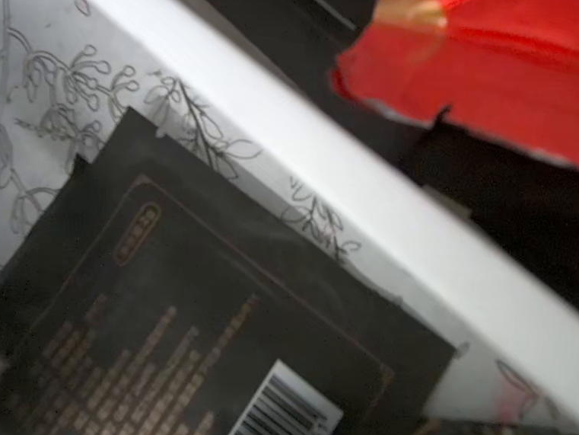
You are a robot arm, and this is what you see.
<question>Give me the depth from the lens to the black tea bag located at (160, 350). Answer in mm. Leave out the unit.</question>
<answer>108</answer>
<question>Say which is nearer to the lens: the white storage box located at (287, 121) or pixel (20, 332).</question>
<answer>white storage box located at (287, 121)</answer>
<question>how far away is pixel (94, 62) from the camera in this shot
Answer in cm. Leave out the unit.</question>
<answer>14</answer>
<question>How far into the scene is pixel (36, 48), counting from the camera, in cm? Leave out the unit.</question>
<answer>14</answer>
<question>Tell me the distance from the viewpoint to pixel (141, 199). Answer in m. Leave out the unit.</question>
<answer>0.12</answer>
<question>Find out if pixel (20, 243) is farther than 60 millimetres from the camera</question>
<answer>Yes.</answer>
